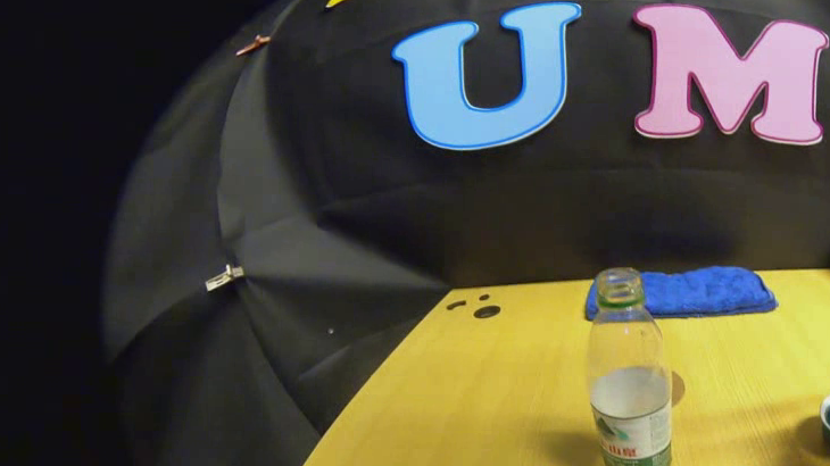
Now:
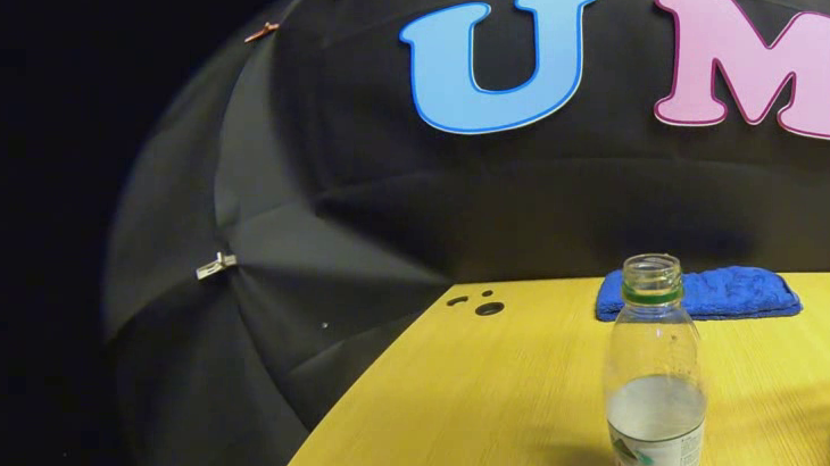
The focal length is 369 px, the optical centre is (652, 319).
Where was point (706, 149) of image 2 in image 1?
[685, 158]
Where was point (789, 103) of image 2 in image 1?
[762, 112]
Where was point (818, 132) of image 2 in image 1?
[790, 138]
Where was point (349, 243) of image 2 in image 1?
[352, 253]
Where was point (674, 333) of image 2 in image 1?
[642, 330]
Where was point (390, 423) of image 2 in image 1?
[401, 418]
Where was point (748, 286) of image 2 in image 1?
[727, 285]
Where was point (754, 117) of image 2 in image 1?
[728, 127]
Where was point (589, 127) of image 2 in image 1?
[574, 141]
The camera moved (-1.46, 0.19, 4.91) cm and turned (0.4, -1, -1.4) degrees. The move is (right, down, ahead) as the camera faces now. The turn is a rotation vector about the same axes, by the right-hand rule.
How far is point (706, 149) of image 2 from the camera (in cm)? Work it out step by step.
In image 1: (685, 158)
Lens distortion: too large to triangulate
Estimated depth: about 54.8 cm
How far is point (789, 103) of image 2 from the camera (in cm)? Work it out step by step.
In image 1: (762, 112)
Lens distortion: too large to triangulate
Estimated depth: about 49.1 cm
